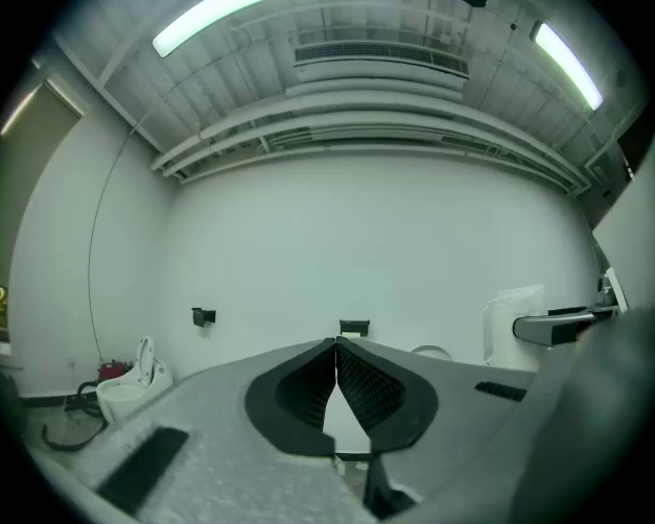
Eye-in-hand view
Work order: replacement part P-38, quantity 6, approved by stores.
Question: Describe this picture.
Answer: A wide-angle view shows a dark two-part gripper in front of a plain pale wall, with pipes and bright lights overhead and a few white containers around the room.

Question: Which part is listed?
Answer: Part P-38.

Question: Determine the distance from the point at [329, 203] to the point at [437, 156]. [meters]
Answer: 1.198 metres.

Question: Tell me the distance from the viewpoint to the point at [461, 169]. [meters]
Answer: 1.108 metres.

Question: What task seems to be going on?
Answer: No clear task is visible, as the gripper is simply facing a wall and doesn't seem to be holding anything.

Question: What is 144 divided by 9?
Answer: 144 divided by 9 is 16.

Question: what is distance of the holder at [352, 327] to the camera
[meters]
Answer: 0.897 metres.

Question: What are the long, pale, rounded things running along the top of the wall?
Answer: They look like pipes or ducts.

